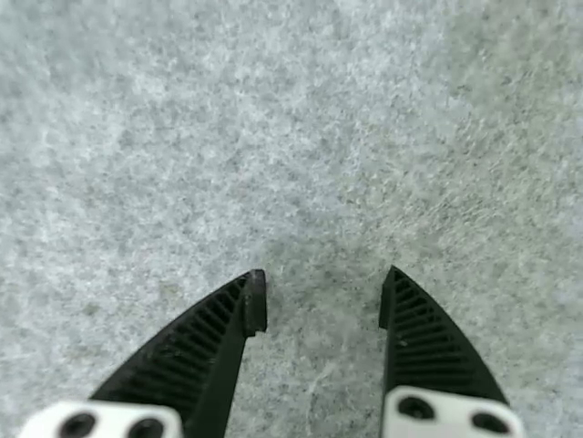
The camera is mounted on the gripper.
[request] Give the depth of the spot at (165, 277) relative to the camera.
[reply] 14.8cm.
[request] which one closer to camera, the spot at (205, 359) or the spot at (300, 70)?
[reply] The spot at (205, 359).
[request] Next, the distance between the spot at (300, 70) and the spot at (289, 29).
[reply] 1.3cm.
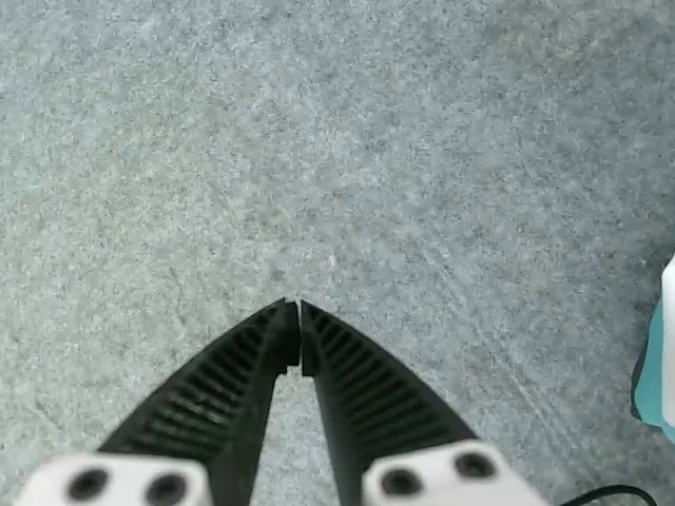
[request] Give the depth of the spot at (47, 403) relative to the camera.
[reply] 37.1cm.
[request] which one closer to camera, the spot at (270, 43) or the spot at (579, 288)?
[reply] The spot at (579, 288).
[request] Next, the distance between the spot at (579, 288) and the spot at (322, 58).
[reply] 18.9cm.
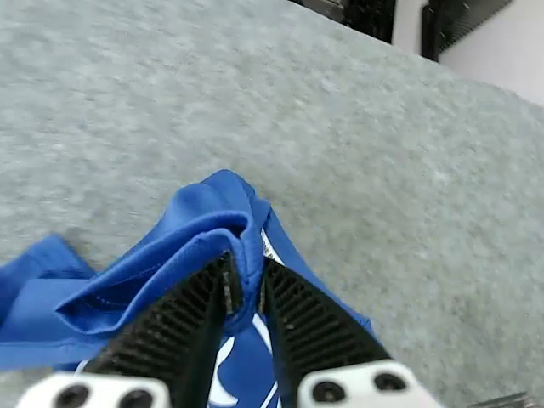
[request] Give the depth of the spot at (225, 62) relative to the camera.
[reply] 28.7cm.
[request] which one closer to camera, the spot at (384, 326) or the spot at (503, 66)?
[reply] The spot at (384, 326).
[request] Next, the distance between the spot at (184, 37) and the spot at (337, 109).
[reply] 12.6cm.
